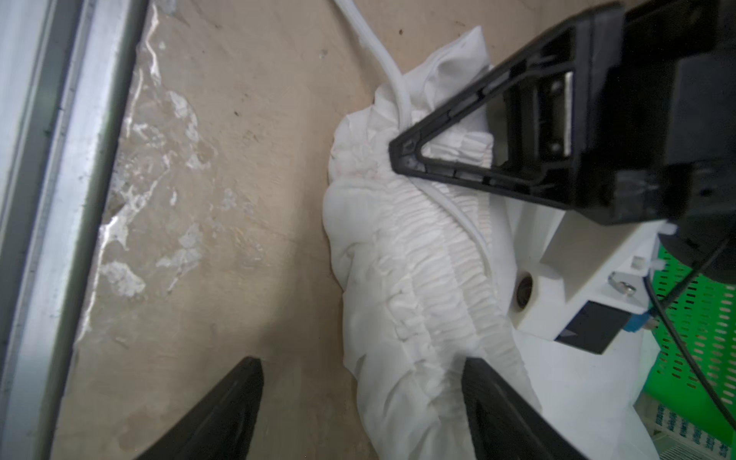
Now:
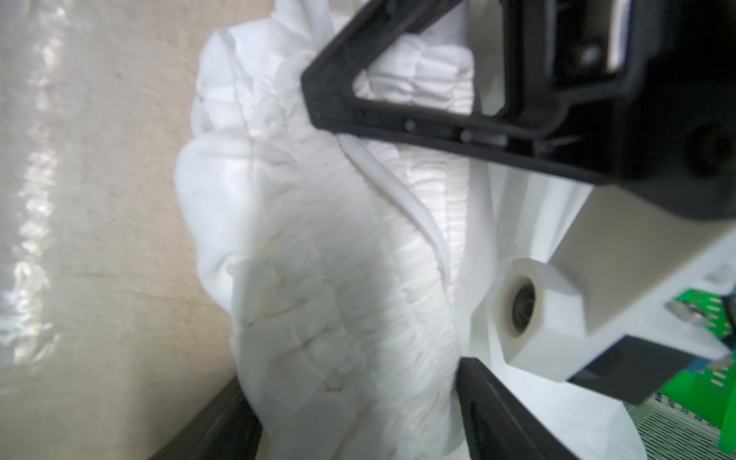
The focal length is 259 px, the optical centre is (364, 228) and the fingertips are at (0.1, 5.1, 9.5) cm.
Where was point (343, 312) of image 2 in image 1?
[414, 282]
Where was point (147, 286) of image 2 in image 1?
[313, 251]
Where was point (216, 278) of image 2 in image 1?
[341, 261]
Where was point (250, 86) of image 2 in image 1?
[358, 149]
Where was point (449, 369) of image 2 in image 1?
[481, 324]
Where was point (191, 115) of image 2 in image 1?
[328, 168]
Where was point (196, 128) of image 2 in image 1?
[332, 174]
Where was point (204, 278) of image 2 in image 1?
[334, 261]
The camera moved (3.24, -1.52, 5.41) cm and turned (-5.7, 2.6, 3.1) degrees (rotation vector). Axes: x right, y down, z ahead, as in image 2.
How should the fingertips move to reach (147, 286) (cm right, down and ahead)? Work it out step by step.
Same point in image 1: (313, 251)
Lens distortion: small
With the camera's turn undone = (313, 251) rotated by (5.7, -2.6, -3.1) degrees = (302, 228)
Parallax in x = 302 − 147 = 155 px
Pixels from centre = 302 − 364 = -62 px
Depth = (focal length × move right − pixels from centre × move ahead) ÷ parallax = (259 × 3.24 − (-62) × 5.41) ÷ 155 = (839.16 − (-335.42)) ÷ 155 = 1174.58 ÷ 155 = 7.6 cm
Right of the camera = (x − centre x) × depth ÷ focal length = (147 − 364) × 7.6 ÷ 259 = -6.4 cm
Down from the camera = (y − centre y) × depth ÷ focal length = (286 − 228) × 7.6 ÷ 259 = 1.7 cm
From the fingertips = (right, down, depth) − fingertips = (-6.4, 1.7, 7.6) − (0.1, 5.1, 9.5) = (-6.5, -3.4, -1.9) cm
If I closed now, would that point be between the fingertips? no
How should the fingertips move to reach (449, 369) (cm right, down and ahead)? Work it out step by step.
Same point in image 1: (481, 324)
Lens distortion: small
With the camera's turn undone = (481, 324) rotated by (5.7, -2.6, -3.1) degrees = (468, 288)
Parallax in y = 288 − 369 = -81 px
Pixels from centre = 288 − 228 = 60 px
Depth = (focal length × move down − pixels from centre × move ahead) ÷ parallax = (259 × (-1.52) − 60 × 5.41) ÷ (-81) = (-393.68 − 324.6) ÷ (-81) = -718.28 ÷ (-81) = 8.9 cm
Right of the camera ≈ 2.9 cm
Down from the camera ≈ 4.5 cm
From the fingertips = (right, down, depth) − fingertips = (2.9, 4.5, 8.9) − (0.1, 5.1, 9.5) = (2.8, -0.6, -0.6) cm
If I closed now, would that point be between the fingertips? maybe
